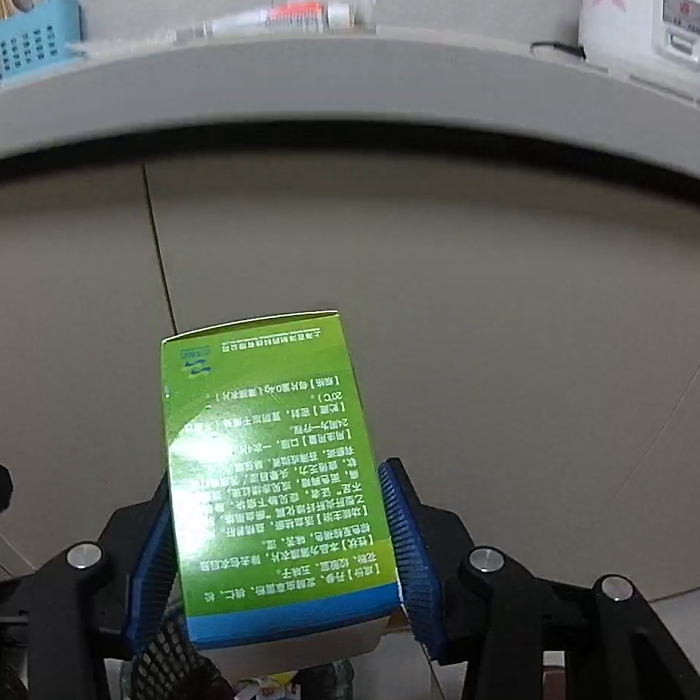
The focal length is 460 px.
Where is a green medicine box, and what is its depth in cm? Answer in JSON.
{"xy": [285, 555], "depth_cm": 8.6}
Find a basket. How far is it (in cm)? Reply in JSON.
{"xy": [28, 41], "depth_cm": 52.0}
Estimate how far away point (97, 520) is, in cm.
48.9
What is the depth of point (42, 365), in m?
0.328
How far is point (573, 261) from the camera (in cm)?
21.6
